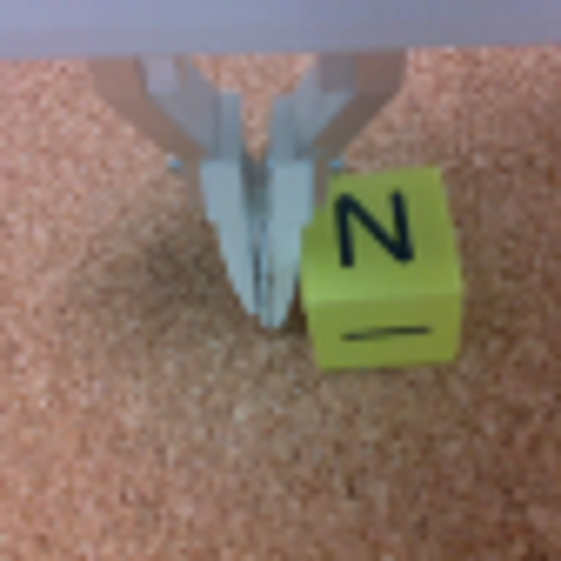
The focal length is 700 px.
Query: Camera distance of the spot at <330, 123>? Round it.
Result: 0.19 m
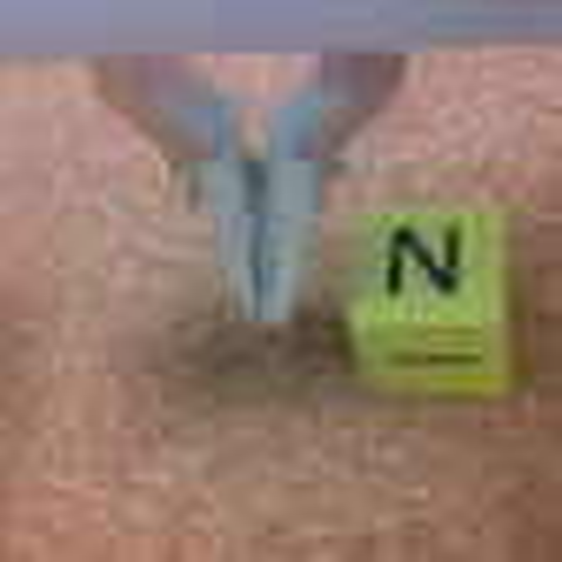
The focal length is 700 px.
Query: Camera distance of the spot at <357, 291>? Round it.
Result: 0.15 m
